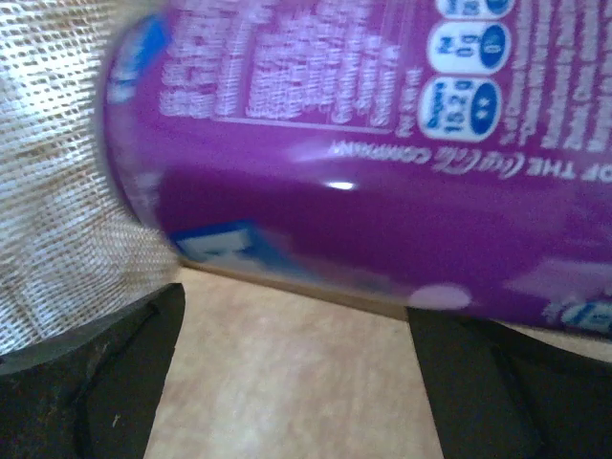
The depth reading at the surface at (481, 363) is 8.9 centimeters.
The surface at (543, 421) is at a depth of 6.7 centimeters.
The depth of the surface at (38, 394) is 6.5 centimeters.
